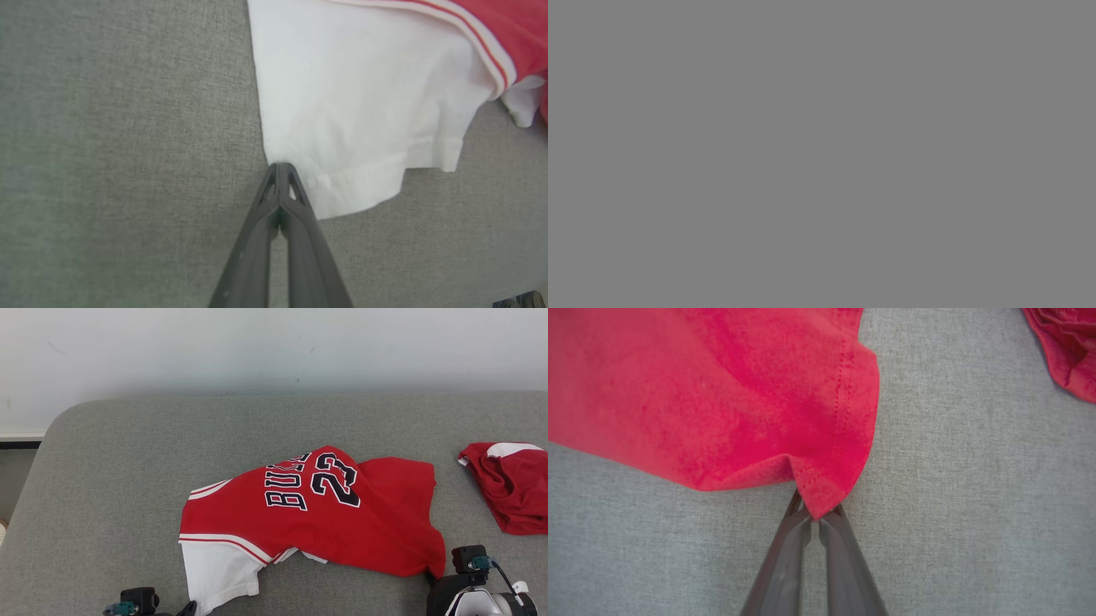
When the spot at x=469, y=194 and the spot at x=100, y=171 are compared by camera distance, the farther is the spot at x=469, y=194.
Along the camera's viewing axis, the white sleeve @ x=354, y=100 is 3.9 inches out.
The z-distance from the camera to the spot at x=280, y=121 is 4.0 inches.
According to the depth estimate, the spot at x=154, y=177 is 3.4 inches from the camera.
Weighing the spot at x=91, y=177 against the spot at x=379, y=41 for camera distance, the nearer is the spot at x=91, y=177.
